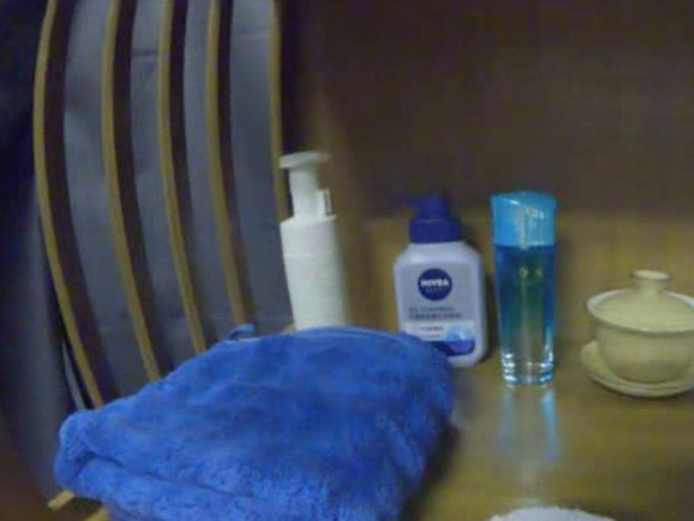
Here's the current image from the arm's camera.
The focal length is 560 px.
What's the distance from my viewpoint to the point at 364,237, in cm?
approximately 47.5 centimeters
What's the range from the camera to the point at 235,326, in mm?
approximately 414 millimeters
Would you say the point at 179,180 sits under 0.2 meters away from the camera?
no
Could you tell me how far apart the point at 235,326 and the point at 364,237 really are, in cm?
approximately 13.7 centimeters
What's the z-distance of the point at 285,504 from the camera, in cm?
approximately 19.1 centimeters
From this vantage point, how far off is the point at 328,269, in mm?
approximately 409 millimeters
